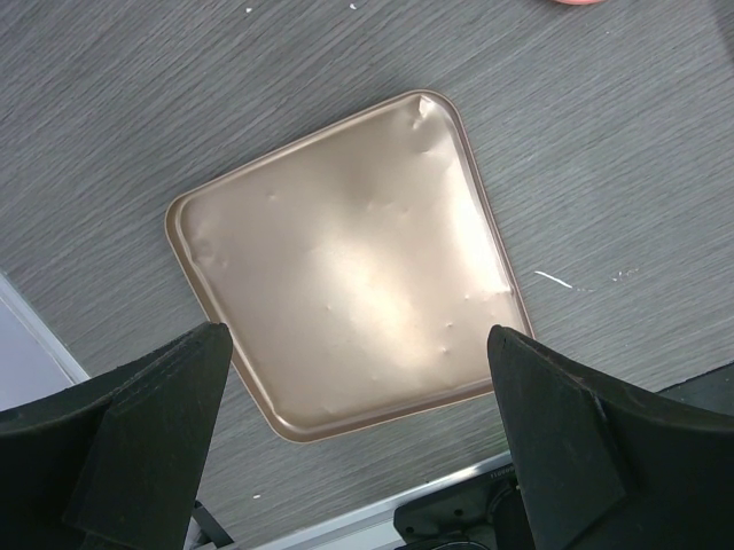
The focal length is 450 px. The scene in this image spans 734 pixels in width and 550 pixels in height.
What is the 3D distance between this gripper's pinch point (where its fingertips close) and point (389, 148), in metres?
0.137

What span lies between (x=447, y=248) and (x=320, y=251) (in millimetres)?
77

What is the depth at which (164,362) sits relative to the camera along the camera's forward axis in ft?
0.343

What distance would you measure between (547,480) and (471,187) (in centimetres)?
18.0

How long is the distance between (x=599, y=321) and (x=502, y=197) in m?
0.098

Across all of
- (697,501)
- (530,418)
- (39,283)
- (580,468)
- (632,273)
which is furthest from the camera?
(39,283)

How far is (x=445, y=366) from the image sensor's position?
0.292m

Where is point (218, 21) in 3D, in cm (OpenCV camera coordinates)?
(-8.0, -13.8, 24.0)

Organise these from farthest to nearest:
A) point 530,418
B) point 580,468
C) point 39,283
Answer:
point 39,283, point 530,418, point 580,468

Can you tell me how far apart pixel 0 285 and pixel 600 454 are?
0.380m

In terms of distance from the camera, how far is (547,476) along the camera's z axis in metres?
0.102

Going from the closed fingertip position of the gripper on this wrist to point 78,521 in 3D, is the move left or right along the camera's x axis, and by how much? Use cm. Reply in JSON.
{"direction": "left", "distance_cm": 4.3}

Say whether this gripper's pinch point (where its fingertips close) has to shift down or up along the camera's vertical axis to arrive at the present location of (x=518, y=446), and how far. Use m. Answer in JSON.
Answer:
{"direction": "down", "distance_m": 0.027}

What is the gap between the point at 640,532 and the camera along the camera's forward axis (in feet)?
0.234

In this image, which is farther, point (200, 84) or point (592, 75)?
point (200, 84)

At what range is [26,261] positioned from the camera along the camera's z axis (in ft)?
0.997

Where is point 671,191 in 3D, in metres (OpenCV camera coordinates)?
(0.165, -0.047, 0.242)

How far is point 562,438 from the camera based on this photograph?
0.095 meters

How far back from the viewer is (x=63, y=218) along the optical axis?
11.39 inches

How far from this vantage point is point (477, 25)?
22.7 cm

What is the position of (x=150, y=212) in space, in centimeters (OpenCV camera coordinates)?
(-13.6, -4.1, 28.1)

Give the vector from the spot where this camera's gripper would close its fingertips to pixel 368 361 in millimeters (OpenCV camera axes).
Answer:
(4, 37, 149)

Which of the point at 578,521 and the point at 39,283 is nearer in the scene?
the point at 578,521

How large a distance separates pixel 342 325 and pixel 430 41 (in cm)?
17.2

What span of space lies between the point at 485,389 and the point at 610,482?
22.2 centimetres

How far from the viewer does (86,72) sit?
0.843 feet

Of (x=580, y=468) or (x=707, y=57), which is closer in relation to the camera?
(x=580, y=468)
